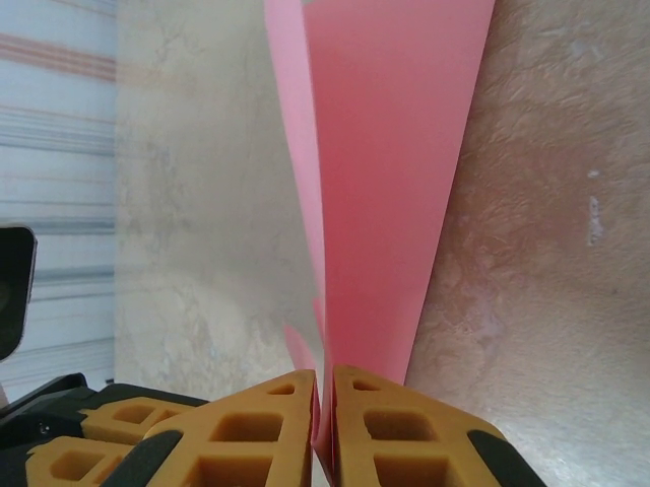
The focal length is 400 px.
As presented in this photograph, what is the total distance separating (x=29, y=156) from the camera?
0.511m

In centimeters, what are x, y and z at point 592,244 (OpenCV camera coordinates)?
(6.9, 0.1, 10.2)

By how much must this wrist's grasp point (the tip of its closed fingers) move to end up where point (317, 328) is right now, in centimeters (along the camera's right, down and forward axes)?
(-0.3, 0.8, 10.1)

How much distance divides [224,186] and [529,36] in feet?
0.662

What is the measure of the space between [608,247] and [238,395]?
9.5cm

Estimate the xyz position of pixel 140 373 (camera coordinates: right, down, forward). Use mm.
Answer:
(-213, 155, 464)

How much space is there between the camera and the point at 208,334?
0.300 meters

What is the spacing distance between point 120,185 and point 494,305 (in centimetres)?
50.8

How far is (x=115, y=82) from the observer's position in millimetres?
526

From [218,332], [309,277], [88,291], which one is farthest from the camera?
[88,291]

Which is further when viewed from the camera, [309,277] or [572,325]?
[309,277]

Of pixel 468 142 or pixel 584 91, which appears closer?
pixel 584 91

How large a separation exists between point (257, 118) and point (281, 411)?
0.641ft

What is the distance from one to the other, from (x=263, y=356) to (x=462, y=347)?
0.448 ft

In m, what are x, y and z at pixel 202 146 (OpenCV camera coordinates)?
(-0.090, -0.071, 0.299)

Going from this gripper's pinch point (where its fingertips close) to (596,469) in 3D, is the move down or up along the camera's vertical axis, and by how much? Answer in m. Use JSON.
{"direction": "down", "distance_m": 0.025}

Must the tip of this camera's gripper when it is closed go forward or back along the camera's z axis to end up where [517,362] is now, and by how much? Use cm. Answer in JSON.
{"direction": "forward", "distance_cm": 2.5}

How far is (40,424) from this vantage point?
119mm

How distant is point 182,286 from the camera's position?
34.3cm

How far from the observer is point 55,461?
3.90 inches

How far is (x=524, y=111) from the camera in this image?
0.376 ft

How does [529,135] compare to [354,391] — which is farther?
[529,135]

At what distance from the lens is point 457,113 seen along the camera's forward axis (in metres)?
0.113

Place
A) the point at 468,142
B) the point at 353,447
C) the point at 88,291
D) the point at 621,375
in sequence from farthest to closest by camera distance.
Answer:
the point at 88,291 > the point at 468,142 > the point at 621,375 > the point at 353,447

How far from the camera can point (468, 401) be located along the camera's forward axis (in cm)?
13.1

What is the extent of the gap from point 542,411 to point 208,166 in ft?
0.824

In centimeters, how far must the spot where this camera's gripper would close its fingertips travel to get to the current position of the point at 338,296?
4.2
